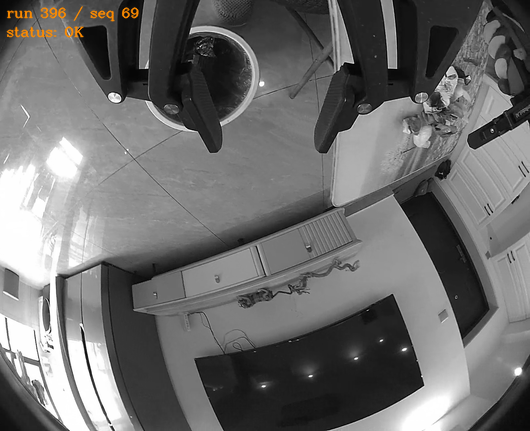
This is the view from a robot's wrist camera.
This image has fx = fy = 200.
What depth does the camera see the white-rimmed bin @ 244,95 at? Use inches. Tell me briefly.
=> Approximately 16.7 inches.
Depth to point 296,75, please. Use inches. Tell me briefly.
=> 25.7 inches.
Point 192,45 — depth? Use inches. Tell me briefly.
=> It's about 15.7 inches away.
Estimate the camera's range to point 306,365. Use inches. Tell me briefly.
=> It's 40.3 inches away.
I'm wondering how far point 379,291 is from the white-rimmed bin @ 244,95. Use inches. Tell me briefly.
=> Estimated: 58.8 inches.
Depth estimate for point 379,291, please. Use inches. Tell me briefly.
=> The depth is 48.3 inches.
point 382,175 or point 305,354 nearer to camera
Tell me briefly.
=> Point 382,175.
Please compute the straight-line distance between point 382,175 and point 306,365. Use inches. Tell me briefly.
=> 51.3 inches
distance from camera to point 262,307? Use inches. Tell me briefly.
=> I'd estimate 54.2 inches.
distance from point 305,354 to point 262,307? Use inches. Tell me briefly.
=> About 19.3 inches, straight-line.
